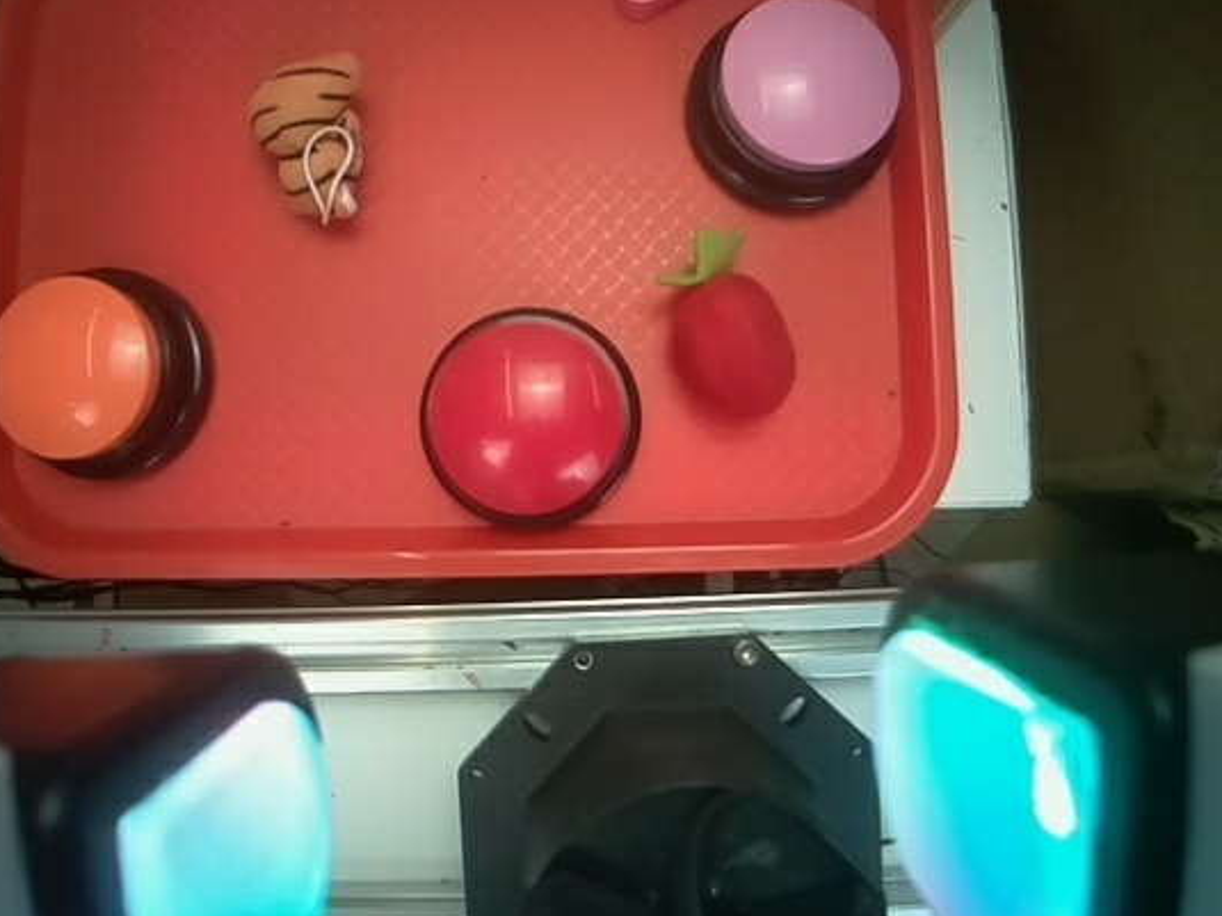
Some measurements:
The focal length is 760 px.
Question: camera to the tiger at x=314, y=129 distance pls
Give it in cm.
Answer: approximately 27 centimetres

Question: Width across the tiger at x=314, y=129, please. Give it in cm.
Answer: approximately 4 centimetres

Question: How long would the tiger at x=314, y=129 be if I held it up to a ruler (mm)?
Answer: approximately 57 millimetres

